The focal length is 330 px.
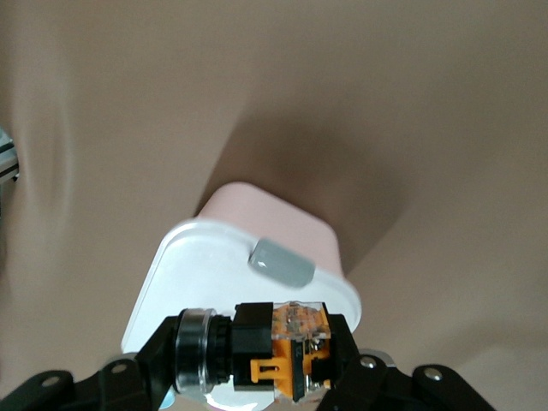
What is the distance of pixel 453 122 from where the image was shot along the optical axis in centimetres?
38.4

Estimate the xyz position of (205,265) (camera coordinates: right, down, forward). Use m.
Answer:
(-0.074, 0.062, 0.347)

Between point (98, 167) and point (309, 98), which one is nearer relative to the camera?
point (309, 98)

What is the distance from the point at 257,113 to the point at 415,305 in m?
0.40

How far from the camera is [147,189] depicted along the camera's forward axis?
498mm

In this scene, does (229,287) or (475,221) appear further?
(475,221)

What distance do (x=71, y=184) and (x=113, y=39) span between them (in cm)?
24.1

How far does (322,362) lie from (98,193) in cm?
48.8

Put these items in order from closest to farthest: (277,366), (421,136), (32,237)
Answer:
(277,366) < (421,136) < (32,237)

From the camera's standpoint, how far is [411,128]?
39.5cm

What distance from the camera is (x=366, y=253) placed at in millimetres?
508

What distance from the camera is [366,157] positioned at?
423 millimetres

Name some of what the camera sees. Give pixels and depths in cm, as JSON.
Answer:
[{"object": "small black-and-orange switch", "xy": [257, 347], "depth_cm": 13.5}]

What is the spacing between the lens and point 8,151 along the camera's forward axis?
478 millimetres

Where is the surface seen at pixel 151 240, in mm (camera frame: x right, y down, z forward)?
(-208, 56, 553)

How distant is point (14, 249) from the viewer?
0.62 meters

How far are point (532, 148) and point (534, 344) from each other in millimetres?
378

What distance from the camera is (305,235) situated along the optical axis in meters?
0.41
